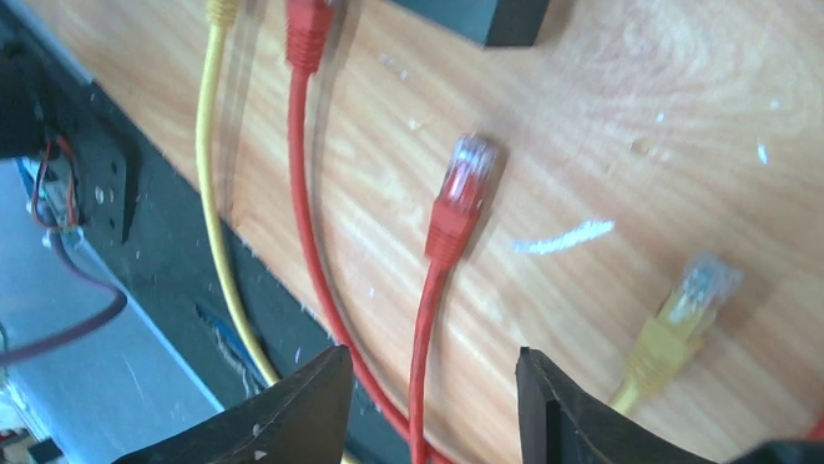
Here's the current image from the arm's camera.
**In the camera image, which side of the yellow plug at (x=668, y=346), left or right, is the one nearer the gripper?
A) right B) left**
B

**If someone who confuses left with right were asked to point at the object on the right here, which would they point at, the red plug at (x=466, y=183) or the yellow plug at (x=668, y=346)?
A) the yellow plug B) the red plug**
B

